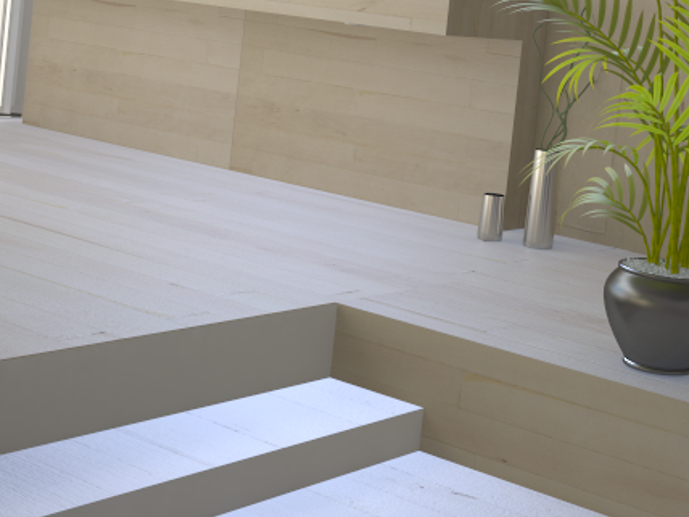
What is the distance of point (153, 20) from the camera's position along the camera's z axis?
543cm

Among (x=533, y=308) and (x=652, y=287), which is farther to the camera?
(x=533, y=308)

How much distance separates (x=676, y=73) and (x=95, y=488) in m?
1.26

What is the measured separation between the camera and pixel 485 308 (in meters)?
3.37

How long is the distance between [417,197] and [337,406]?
5.42 ft

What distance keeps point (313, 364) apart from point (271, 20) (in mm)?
2068

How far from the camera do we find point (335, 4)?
14.1 ft

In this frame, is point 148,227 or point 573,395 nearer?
point 573,395

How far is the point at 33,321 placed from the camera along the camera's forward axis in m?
2.91

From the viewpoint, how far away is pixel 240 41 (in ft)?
16.8

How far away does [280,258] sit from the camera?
3731mm

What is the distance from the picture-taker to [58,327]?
2.88 meters

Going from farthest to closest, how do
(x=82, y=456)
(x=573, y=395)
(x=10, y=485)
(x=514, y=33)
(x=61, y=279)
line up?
(x=514, y=33) → (x=61, y=279) → (x=573, y=395) → (x=82, y=456) → (x=10, y=485)

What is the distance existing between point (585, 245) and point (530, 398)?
1452 millimetres

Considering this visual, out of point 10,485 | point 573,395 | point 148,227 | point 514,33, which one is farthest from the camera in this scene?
point 514,33

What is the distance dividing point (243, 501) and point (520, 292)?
3.55 ft

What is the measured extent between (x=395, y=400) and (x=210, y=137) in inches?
90.1

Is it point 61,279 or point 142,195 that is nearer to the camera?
point 61,279

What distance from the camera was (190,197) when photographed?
455 cm

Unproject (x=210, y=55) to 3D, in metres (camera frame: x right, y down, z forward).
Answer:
(-0.49, -0.74, 5.24)

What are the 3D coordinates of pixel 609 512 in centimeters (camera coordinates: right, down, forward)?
(52, 50, 287)

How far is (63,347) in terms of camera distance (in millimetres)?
2745

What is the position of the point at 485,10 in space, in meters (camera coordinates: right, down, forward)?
(0.41, -0.73, 4.17)
